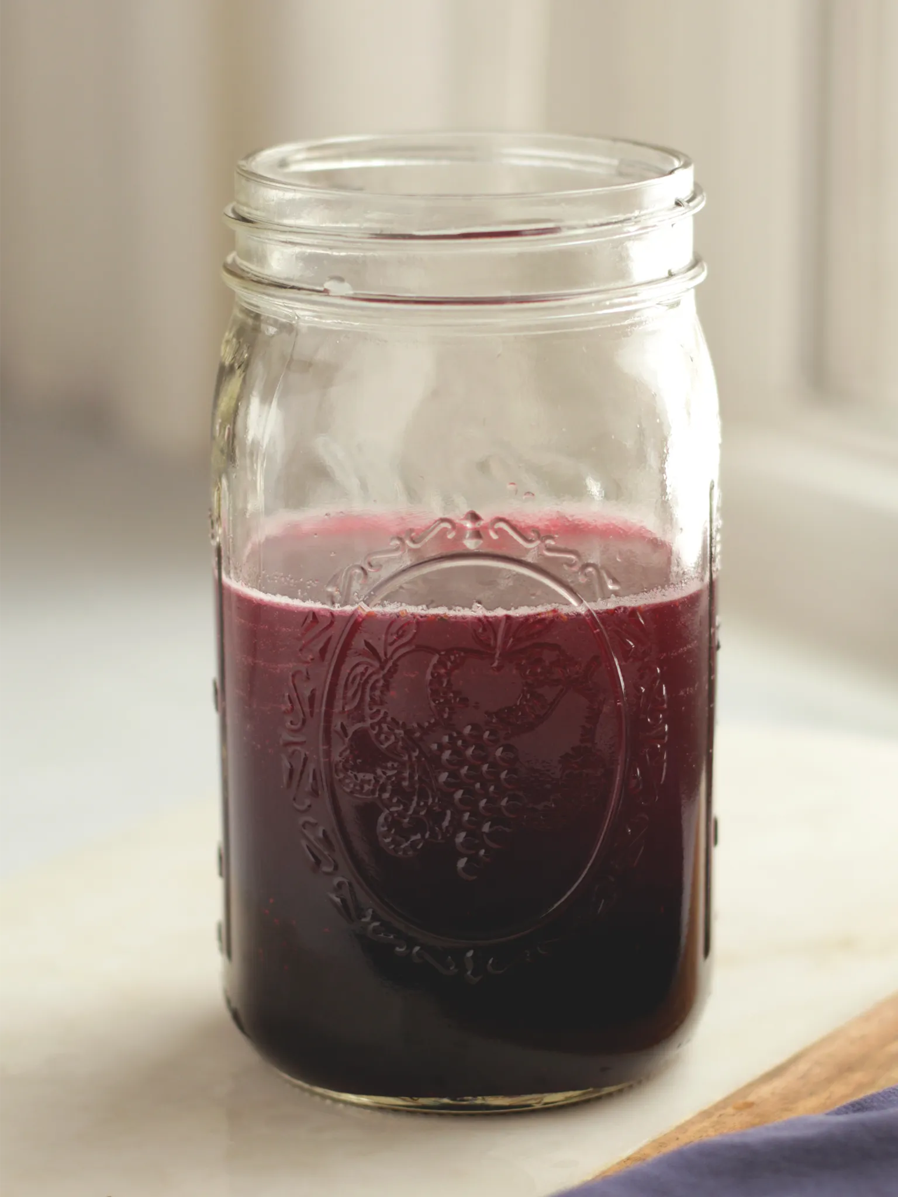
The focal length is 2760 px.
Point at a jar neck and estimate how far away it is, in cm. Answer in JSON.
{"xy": [469, 228], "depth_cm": 50.9}
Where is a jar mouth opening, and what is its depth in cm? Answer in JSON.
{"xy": [462, 183], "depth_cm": 56.1}
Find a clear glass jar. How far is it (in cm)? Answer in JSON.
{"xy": [463, 615], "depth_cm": 49.5}
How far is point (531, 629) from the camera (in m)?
0.495
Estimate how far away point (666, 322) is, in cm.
50.7
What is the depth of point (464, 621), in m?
0.494
